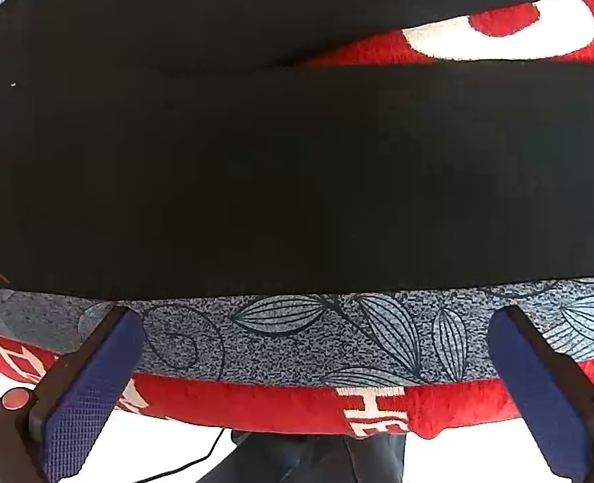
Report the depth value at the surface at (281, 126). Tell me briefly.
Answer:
Approximately 21.4 centimeters.
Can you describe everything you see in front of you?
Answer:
A wide piece of black fabric lies across the view, with a grey band of leaf-patterned material along its lower side. Beneath them is a red cloth with white lettering and shapes, and below its edge there is a bright white area with a black cable and something dark. Two gripper fingers with bluish-purple pads reach in from the lower left and lower right.
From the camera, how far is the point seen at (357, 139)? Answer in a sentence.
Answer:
It's roughly 20.4 centimeters from the lens.
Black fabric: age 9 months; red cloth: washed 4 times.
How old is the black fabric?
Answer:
9 months
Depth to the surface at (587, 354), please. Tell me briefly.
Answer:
Estimated at 17.7 centimeters.
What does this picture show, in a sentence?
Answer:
It shows black fabric and a grey leaf-patterned strip lying over a red and white cloth, with two gripper fingers at the lower sides.
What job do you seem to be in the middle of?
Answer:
I seem to be handling or folding cloth, though the exact step isn't clear.
